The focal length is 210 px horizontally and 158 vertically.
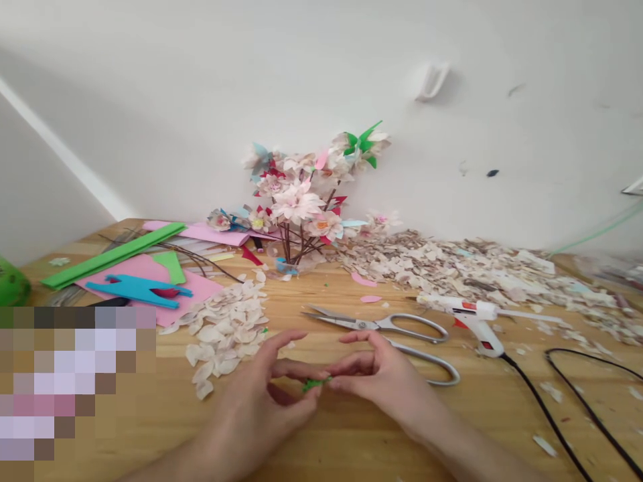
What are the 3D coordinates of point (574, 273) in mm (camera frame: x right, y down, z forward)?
(656, 113, 595)

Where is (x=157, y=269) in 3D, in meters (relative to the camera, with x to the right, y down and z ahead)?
(-0.296, 0.069, 0.367)

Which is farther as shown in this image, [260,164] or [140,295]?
[260,164]

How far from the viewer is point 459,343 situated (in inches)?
13.14

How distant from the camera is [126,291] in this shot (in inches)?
12.07

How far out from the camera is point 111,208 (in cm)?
52.0

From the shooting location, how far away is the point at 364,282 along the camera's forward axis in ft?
1.424

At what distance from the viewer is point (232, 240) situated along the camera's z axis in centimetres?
47.3

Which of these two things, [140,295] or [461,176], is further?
[461,176]

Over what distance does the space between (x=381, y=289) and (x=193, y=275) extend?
0.355 meters

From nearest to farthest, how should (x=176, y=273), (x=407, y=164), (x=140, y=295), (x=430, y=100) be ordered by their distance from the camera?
(x=140, y=295) < (x=176, y=273) < (x=430, y=100) < (x=407, y=164)

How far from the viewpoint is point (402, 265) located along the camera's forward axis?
18.75 inches

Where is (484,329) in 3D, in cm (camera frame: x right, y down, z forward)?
(22.7, 16.5, 31.3)

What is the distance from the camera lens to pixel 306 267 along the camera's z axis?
44.8 centimetres

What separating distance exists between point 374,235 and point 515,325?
0.313 metres

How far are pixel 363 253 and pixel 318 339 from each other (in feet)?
0.945

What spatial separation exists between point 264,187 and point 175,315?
0.317m

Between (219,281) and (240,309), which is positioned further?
(219,281)

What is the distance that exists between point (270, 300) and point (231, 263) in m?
0.142

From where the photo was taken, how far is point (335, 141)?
41.7 centimetres

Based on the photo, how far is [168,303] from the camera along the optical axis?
0.304m

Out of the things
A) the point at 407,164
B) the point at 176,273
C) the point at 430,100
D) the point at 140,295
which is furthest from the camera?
the point at 407,164

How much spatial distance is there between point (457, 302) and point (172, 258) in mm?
501
